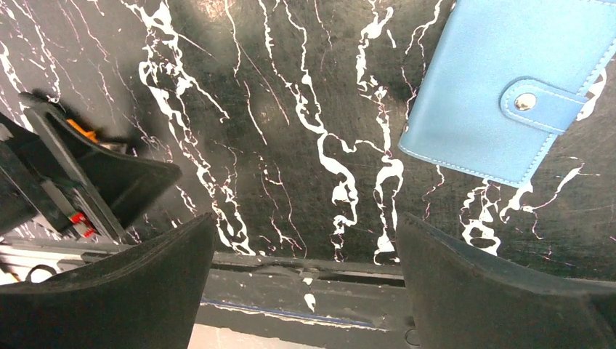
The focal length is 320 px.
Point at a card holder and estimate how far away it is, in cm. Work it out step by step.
Pixel: (524, 52)
Endpoints: (437, 47), (582, 106)
Size in pixels = √((582 − 437)² + (106 − 47)²) = 157 px
Physical size ≈ 8.0 cm
Depth = focal length × physical size / size in pixels = 320 × 8.0 / 157 = 16.3 cm
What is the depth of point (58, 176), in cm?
21.5
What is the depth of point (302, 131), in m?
0.249
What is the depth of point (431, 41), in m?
0.188
